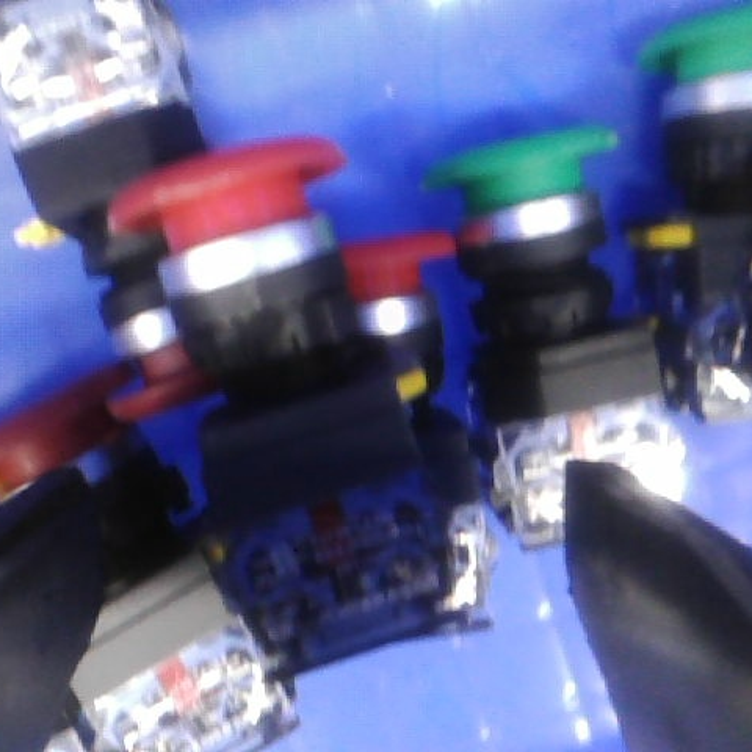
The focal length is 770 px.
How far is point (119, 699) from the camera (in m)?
0.140
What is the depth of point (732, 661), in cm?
7.1
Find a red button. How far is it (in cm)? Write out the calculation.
Pixel: (209, 196)
Opposite edges: (112, 226), (344, 159)
Size in the image = √((344 − 112)² + (226 − 159)²) = 241 px
Actual size ≈ 3.7 cm
Depth = focal length × actual size ÷ size in the image = 770 × 3.7 ÷ 241 = 11.8 cm
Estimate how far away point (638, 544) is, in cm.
8.8
